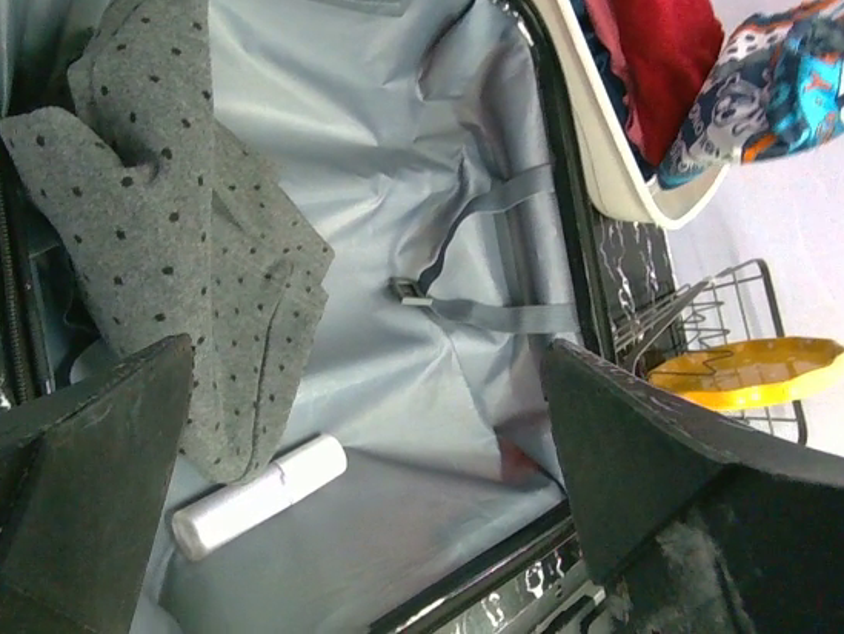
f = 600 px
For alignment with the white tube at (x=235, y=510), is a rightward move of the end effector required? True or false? False.
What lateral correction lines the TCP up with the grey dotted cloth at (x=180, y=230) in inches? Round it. left 3
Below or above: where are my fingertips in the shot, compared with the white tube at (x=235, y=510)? Above.
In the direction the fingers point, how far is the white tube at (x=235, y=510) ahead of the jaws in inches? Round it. 2
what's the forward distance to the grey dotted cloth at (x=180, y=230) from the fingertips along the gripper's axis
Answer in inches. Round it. 3
